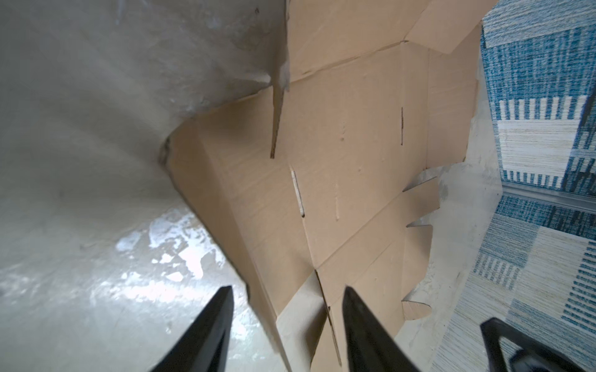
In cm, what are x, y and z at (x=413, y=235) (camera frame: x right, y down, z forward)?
(18.7, 7.7, 30.6)

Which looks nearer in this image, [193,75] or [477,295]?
[193,75]

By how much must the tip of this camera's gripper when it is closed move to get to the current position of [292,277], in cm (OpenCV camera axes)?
(0.6, 2.8, 8.5)

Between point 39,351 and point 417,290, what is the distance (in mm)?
476

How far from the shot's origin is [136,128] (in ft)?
0.315

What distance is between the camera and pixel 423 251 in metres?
0.345

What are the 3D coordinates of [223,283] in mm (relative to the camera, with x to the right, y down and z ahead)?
(-43, 66, 141)

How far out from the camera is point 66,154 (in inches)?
3.34

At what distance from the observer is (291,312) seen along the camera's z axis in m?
0.189

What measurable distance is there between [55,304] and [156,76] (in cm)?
10.6

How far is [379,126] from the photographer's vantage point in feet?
0.663

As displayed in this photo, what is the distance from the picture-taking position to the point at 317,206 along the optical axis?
177 mm

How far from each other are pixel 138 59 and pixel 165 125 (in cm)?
2.7

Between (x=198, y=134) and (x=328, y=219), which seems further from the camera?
(x=328, y=219)

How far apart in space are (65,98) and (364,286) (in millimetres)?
296

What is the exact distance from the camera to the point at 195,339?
0.215ft

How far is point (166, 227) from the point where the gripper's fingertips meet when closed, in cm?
7.1

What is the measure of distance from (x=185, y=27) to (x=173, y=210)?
3.34 inches

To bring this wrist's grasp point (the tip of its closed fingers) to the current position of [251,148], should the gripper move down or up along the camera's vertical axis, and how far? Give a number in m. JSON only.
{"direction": "up", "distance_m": 0.069}

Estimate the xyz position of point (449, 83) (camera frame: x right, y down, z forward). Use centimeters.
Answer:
(18.6, -10.2, 23.6)

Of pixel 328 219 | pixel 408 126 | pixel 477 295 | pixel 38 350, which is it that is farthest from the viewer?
pixel 477 295

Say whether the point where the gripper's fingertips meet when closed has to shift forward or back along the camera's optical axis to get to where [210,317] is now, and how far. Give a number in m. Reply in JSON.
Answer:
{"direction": "back", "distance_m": 0.020}

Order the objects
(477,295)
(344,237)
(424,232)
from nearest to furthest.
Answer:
(344,237)
(424,232)
(477,295)

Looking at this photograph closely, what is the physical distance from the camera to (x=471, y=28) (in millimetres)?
184

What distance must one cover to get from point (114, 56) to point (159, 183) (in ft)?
0.177

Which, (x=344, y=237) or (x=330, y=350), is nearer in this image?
(x=344, y=237)

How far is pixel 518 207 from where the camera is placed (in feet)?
2.161
